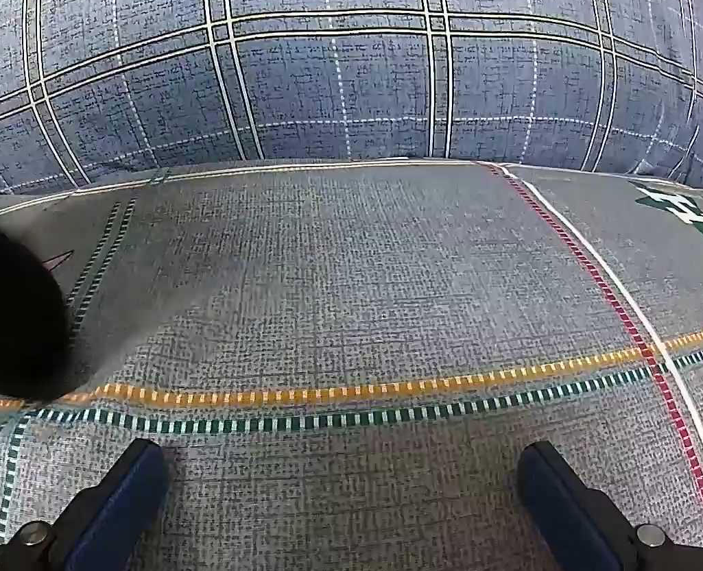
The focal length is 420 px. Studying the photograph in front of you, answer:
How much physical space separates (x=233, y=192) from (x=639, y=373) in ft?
0.720

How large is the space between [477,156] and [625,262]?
18.0 centimetres

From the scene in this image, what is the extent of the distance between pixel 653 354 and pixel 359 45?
26.8cm

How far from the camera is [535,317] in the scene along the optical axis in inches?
6.00

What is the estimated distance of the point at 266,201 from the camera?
221 millimetres

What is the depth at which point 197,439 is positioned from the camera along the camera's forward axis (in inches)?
4.40

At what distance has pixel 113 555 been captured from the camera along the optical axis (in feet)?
0.221

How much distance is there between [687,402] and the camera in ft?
0.391

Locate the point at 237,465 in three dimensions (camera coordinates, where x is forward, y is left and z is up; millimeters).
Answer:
(107, 32, -49)

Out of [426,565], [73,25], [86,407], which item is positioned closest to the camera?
[426,565]

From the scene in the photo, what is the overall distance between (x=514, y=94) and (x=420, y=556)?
325 mm

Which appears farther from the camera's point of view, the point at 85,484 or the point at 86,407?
the point at 86,407

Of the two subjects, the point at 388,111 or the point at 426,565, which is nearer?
the point at 426,565

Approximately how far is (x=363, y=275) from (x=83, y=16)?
29.9cm

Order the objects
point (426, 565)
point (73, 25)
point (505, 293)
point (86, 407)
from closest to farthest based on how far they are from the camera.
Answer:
point (426, 565)
point (86, 407)
point (505, 293)
point (73, 25)

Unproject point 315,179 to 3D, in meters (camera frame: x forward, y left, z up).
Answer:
(0.246, 0.021, 0.064)

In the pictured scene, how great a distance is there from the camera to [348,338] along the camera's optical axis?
14.4 centimetres

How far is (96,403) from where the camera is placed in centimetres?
11.8

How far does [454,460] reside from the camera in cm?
10.9

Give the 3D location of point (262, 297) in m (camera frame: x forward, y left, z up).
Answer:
(0.160, 0.034, -0.004)

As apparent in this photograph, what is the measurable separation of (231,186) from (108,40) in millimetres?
170

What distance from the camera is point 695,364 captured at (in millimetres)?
132

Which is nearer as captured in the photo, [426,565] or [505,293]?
[426,565]
